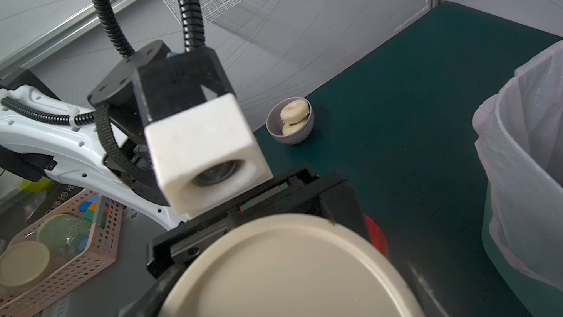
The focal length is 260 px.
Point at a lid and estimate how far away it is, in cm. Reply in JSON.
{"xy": [22, 263], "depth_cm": 54.9}
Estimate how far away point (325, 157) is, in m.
0.578
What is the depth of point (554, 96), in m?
0.224
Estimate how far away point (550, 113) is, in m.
0.230
